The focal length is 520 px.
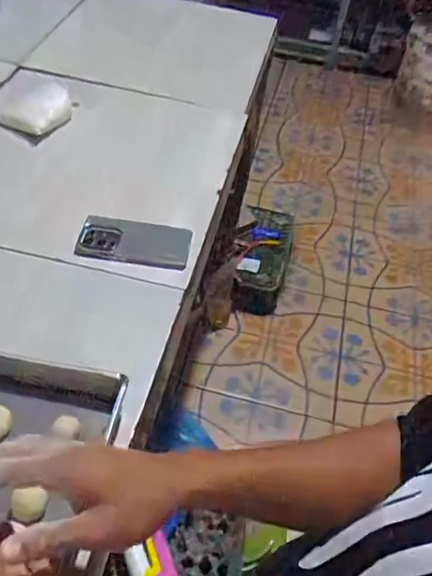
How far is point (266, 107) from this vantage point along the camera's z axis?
217.3 centimetres

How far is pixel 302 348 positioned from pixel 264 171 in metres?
0.892

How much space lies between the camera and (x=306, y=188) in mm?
2523

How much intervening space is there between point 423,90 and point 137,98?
181.1 centimetres

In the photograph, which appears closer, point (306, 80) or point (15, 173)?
point (15, 173)

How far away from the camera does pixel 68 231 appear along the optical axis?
140.8 cm

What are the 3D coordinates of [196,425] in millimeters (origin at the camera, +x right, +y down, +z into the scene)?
(-59, 408, 1544)

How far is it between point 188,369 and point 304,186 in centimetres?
127.9

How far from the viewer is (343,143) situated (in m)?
2.662

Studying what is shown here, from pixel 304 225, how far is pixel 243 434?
928 mm

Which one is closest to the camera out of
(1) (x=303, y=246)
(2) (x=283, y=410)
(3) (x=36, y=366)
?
(3) (x=36, y=366)

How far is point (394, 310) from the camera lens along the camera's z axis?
2.005 meters

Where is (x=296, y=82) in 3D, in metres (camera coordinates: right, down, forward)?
(0.356, -0.910, 2.296)

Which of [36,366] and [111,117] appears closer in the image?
[36,366]

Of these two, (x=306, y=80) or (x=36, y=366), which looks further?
(x=306, y=80)

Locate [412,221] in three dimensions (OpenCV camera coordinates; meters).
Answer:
(0.948, -0.323, 2.524)

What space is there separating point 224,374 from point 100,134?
83.5 cm

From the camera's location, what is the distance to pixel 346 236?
2.257 m

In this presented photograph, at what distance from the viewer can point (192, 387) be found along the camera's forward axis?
1.610m

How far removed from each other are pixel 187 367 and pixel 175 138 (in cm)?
69.3

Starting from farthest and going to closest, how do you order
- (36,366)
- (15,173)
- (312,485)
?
1. (15,173)
2. (36,366)
3. (312,485)

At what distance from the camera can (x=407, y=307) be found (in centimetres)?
201.5

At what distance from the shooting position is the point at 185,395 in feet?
5.209
